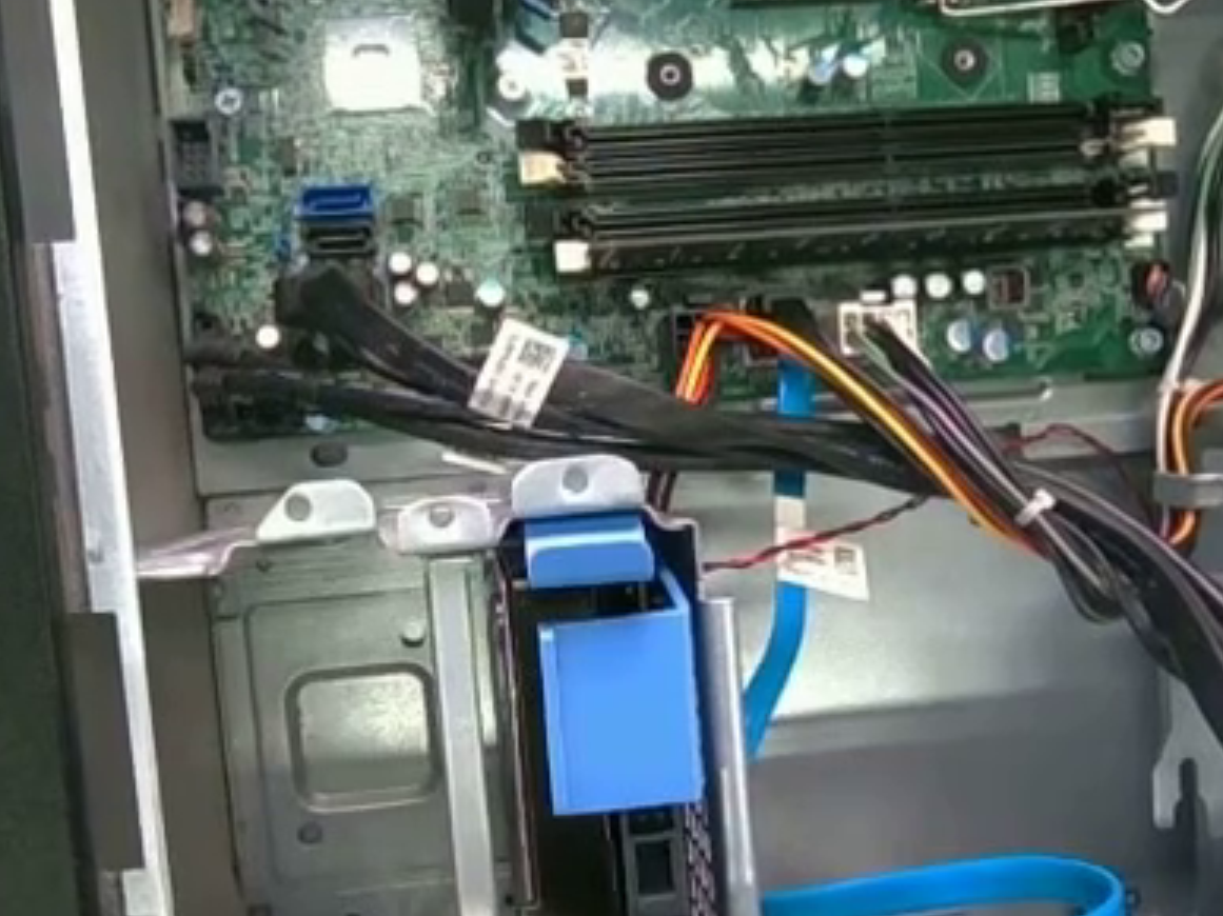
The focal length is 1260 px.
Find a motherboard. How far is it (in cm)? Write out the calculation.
Position in the image: (567, 45)
Edge pixels: (162, 67), (1148, 67)
Span in the image = 1148 − 162 = 986 px
Real span ≈ 24.3 cm
Depth = focal length × real span / span in the image = 1260 × 24.3 / 986 = 31.1 cm
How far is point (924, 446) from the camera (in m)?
0.260
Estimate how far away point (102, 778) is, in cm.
15.1
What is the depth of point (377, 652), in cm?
31.8
